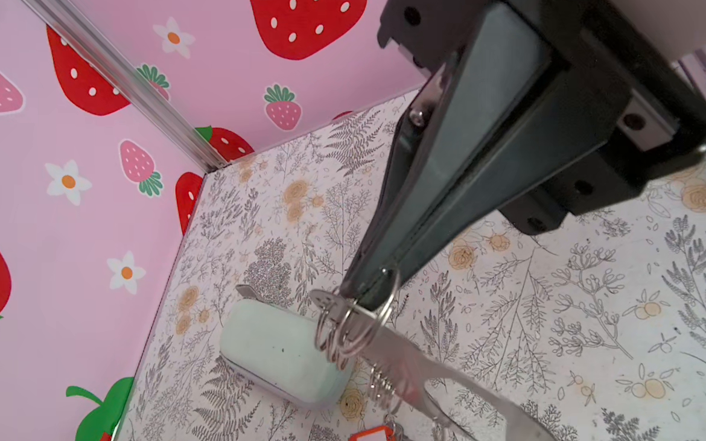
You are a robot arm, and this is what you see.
Depth to point [466, 318], please. -> about 384mm
Depth to point [701, 365], please. -> about 285mm
Depth to point [456, 288], please. -> about 407mm
Depth to point [578, 243], please. -> about 373mm
